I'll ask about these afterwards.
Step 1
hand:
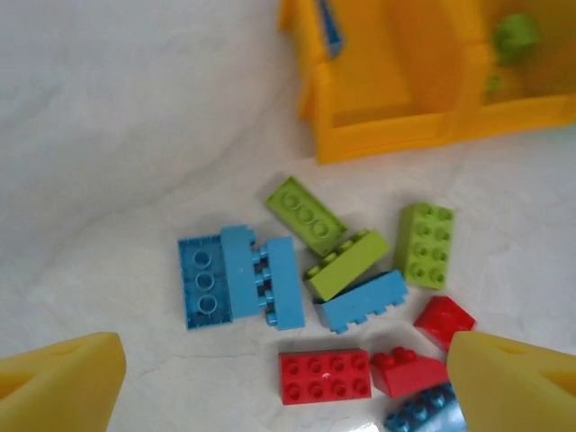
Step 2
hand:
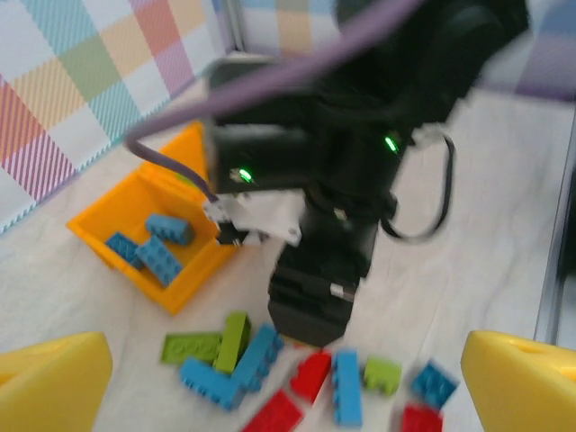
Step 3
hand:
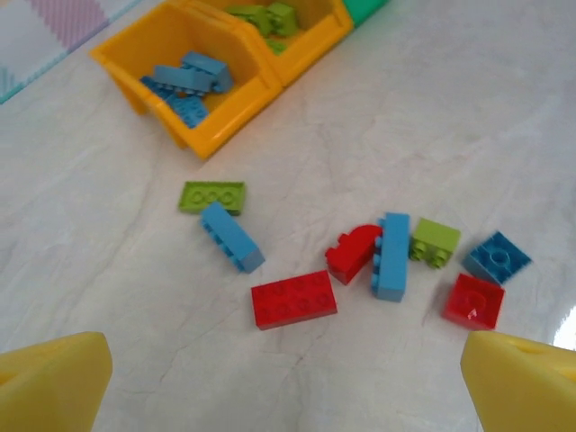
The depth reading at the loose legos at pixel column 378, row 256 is 27.0 centimeters.
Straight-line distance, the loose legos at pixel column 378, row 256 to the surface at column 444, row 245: 4.9 centimeters.
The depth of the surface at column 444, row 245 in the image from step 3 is 26.2 centimeters.
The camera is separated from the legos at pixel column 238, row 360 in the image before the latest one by 35.7 centimeters.
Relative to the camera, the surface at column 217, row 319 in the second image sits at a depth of 41.3 centimeters.
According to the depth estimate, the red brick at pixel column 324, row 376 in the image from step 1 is 24.8 centimeters from the camera.
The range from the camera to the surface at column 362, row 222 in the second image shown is 23.5 centimeters.
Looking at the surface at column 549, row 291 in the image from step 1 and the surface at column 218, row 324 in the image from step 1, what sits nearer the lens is the surface at column 218, row 324 in the image from step 1.
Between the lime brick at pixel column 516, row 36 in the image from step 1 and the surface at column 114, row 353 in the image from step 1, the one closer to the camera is the surface at column 114, row 353 in the image from step 1.
